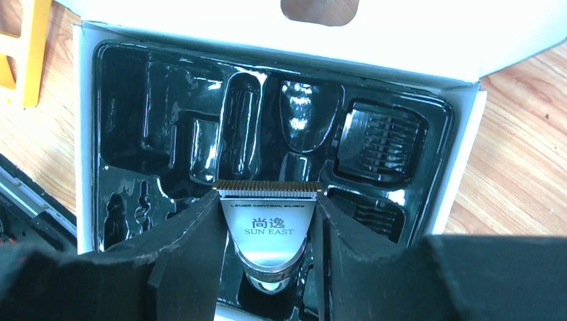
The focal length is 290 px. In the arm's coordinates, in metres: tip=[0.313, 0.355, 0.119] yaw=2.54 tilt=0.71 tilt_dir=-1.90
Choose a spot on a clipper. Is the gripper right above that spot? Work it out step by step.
Clipper: pixel (268, 207)
Where the gripper would land: (290, 169)
Offset right in the image ~ 0.010 m, ignoring height (the point only appears left of the landing spot because of the viewpoint)
Offset up in the image ~ 0.007 m, ignoring height (the point only appears below the landing spot because of the viewpoint)
Image right, in the arm's axes = (cos(yaw), sin(yaw)) = (cos(2.54), sin(2.54)) = (-0.824, 0.566)
Image up, in the arm's axes = (-sin(yaw), cos(yaw)) = (-0.566, -0.824)
Move = offset right * image right + offset up * image up = 0.010 * (-0.824, 0.566) + 0.007 * (-0.566, -0.824) = (-0.012, 0.000) m
Target = tip + move = (0.313, 0.355) + (-0.012, 0.000) = (0.301, 0.355) m
Length of the move = sqrt((-0.012)**2 + 0.000**2) = 0.012 m
Lined up (within 0.02 m)? 0.012 < 0.02, so yes
